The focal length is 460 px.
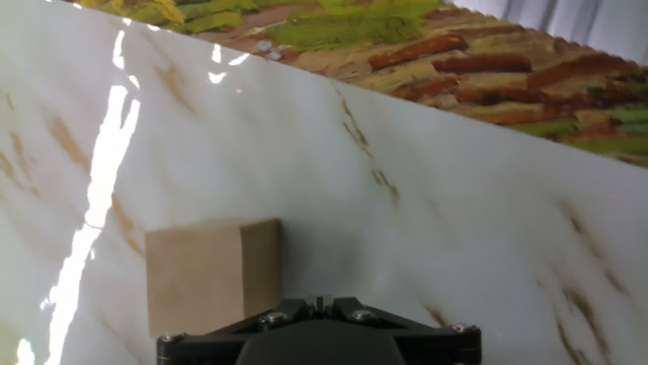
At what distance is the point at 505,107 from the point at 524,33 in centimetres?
4.4

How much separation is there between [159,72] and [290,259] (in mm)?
161

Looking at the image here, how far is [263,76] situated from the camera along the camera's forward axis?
1.008 ft

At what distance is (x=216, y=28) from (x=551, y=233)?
0.251 m

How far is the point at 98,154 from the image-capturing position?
1.104 ft

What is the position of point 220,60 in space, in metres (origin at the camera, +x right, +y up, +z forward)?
(-0.073, 0.081, 0.315)

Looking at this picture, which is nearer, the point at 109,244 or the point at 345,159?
the point at 345,159

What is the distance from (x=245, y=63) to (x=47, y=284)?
22.4 cm

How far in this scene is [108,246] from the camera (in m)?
0.334

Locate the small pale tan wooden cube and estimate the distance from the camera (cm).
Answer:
[211,276], 25.5 cm

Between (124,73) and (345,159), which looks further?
(124,73)

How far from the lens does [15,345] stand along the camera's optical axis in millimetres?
353

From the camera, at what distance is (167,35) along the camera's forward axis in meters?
0.324

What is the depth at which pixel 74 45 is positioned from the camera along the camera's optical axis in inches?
13.45

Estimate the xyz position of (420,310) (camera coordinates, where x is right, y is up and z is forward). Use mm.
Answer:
(57, -81, 282)

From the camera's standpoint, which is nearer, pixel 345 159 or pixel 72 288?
pixel 345 159

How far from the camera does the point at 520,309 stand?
0.269 metres

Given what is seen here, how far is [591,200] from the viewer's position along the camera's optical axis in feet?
0.854
